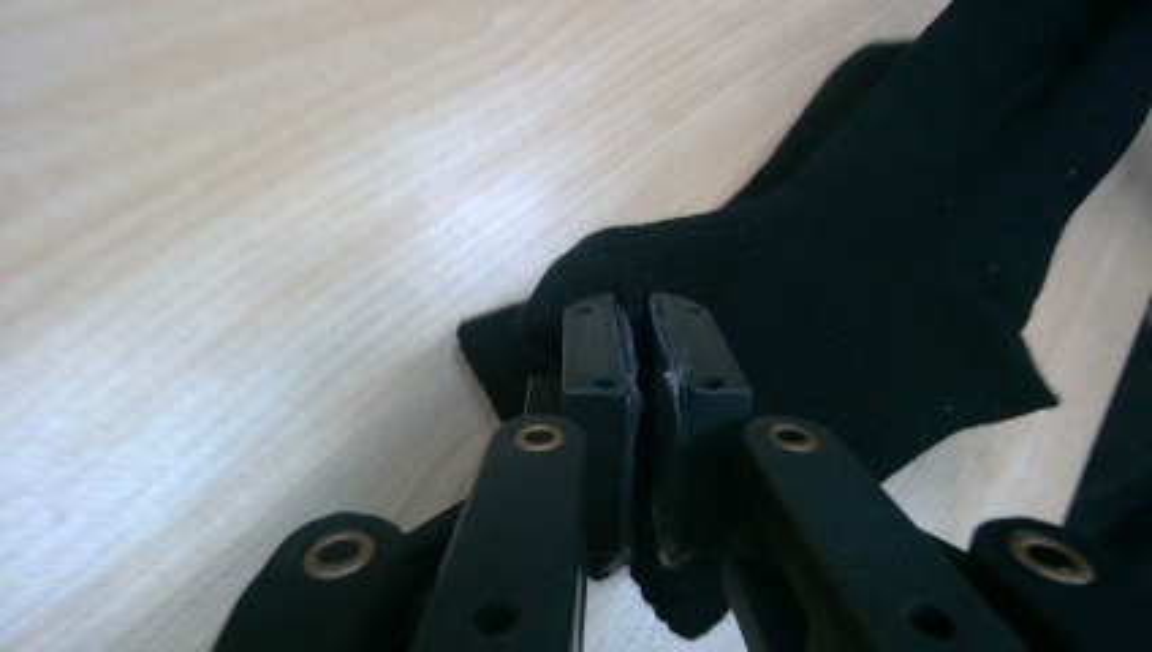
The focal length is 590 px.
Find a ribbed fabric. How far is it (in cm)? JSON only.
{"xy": [865, 270], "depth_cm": 19.2}
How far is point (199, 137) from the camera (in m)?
0.168
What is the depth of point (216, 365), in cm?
14.2
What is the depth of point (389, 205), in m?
0.173
